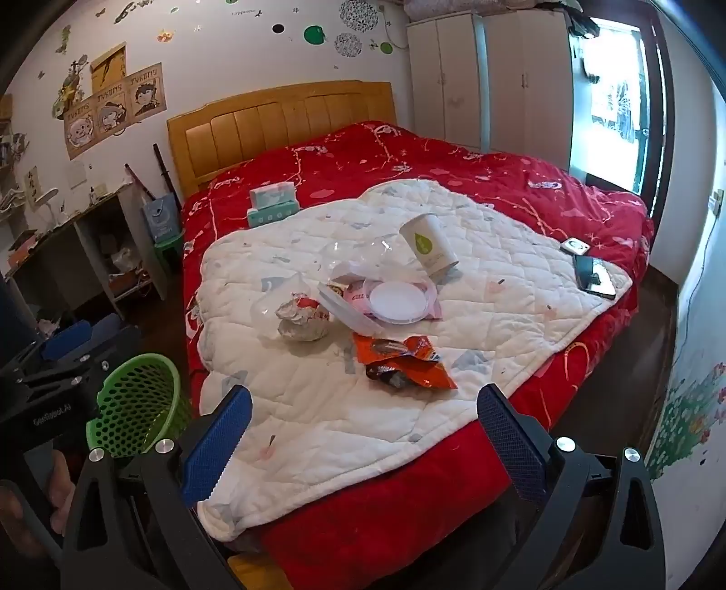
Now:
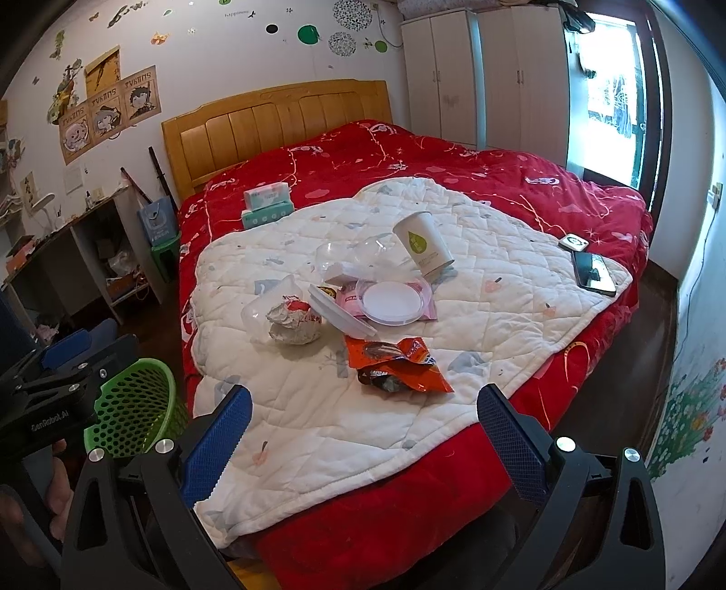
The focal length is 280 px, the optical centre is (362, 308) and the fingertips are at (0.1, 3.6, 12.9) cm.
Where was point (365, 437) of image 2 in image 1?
[373, 430]
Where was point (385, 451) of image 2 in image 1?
[392, 444]
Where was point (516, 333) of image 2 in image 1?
[518, 333]
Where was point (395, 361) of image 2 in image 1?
[401, 357]
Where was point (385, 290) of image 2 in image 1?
[391, 289]
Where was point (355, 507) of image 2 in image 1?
[363, 498]
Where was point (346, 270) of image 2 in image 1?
[353, 269]
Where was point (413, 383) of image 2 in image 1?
[419, 379]
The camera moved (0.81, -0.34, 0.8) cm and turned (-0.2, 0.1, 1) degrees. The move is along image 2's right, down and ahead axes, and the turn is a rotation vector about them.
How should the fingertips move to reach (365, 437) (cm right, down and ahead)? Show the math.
Same point in image 1: (373, 430)
Lens distortion: small
Without the rotation = (373, 430) rotated by (0.2, -0.1, -1) degrees = (375, 429)
Parallax in x = 375 - 365 = 10 px
Pixels from centre = 375 - 362 = 13 px
Depth = (focal length · move right - pixels from centre · move ahead) / parallax = (280 · 0.81 - 13 · 0.8) / 10 = (226.8 - 10.4) / 10 = 216.4 / 10 = 21.6 cm
Right of the camera ≈ 0.3 cm
Down from the camera ≈ 10.8 cm
Offset = (right, down, depth) - fingertips = (0.3, 10.8, 21.6) - (0.1, 3.6, 12.9) = (0.2, 7.2, 8.7) cm
Between the fingers? no
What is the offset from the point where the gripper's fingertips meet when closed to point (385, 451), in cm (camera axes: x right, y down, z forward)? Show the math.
Same point in image 1: (392, 444)
Lens distortion: small
Without the rotation = (392, 444) rotated by (0.2, -0.1, -1) degrees = (394, 442)
Parallax in x = 394 - 385 = 9 px, too small to triangulate
Estimated depth ≈ 20.7 cm
Right of the camera ≈ 1.9 cm
Down from the camera ≈ 11.6 cm
Offset = (right, down, depth) - fingertips = (1.9, 11.6, 20.7) - (0.1, 3.6, 12.9) = (1.8, 8.0, 7.8) cm
Between the fingers? no
